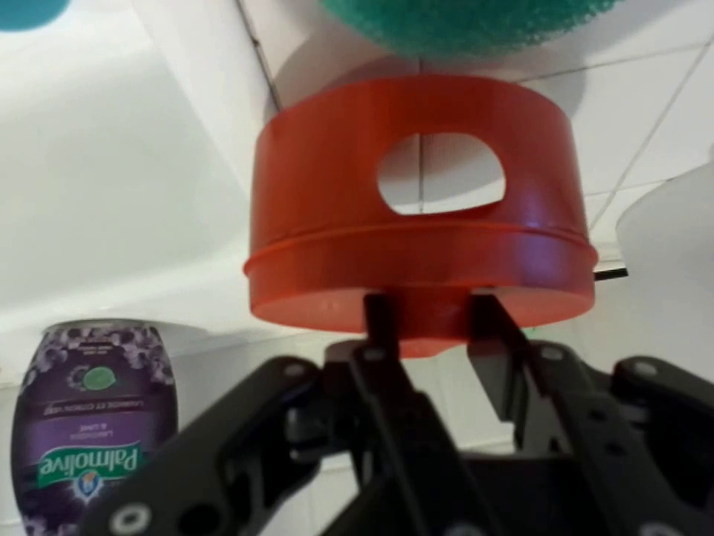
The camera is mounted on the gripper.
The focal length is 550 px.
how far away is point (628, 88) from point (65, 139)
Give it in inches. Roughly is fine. 14in.
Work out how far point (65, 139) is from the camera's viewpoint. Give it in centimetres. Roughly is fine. 38cm.
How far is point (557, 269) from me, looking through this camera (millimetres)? 147mm.
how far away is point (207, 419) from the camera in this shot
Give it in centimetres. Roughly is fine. 10cm.
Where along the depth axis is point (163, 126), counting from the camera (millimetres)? 362mm.
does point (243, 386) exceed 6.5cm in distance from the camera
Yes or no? Yes.
